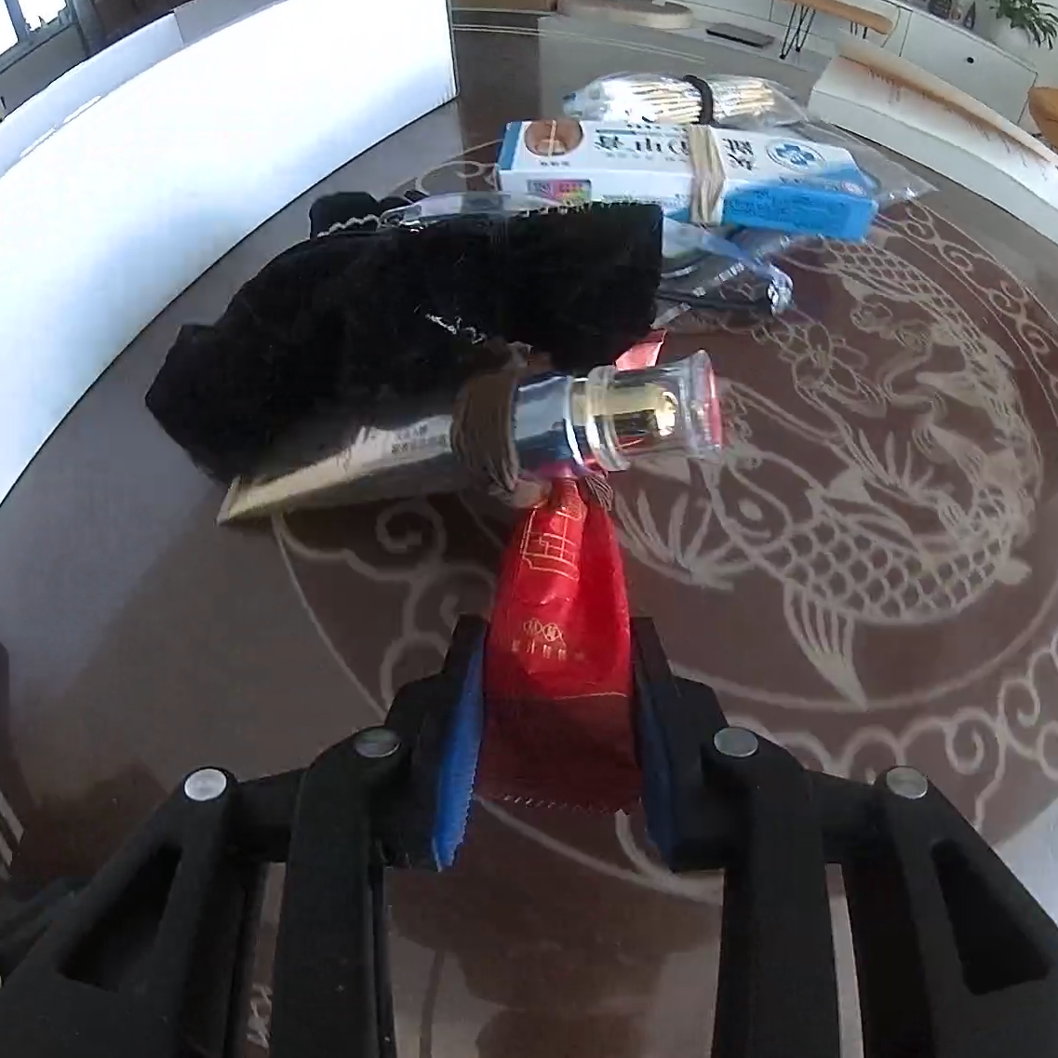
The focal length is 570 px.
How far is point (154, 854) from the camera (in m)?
0.049
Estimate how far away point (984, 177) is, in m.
0.239
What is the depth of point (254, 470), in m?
0.146
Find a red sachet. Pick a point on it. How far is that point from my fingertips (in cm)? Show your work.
Where the fingertips would meet: at (554, 646), depth ≈ 12.9 cm
Red sachet: at (558, 682), depth ≈ 9.8 cm
Forward = object depth − fingertip depth = 9.8 − 12.9 = -3.1 cm
Right of the fingertips ≈ 0.1 cm
Down from the fingertips ≈ -0.2 cm
Straight-line distance = √(forward² + right² + down²) = √((-3.1)² + 0.1² + (-0.2)²) = 3.1 cm
